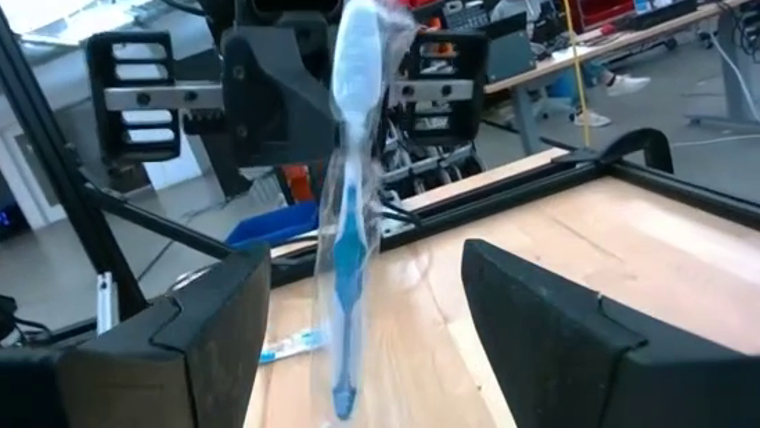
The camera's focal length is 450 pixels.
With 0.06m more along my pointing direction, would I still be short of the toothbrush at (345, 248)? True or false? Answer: False
